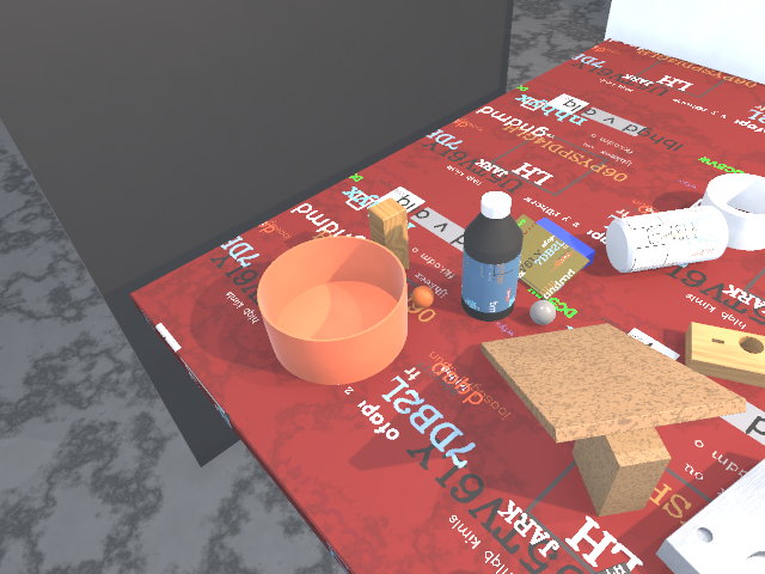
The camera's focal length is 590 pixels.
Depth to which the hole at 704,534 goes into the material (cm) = 0.5
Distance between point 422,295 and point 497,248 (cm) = 11.9
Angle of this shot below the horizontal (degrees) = 45
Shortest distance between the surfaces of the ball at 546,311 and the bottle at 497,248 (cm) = 2.1
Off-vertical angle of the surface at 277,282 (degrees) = 1
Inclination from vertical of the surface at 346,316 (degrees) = 90
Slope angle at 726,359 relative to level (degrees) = 2
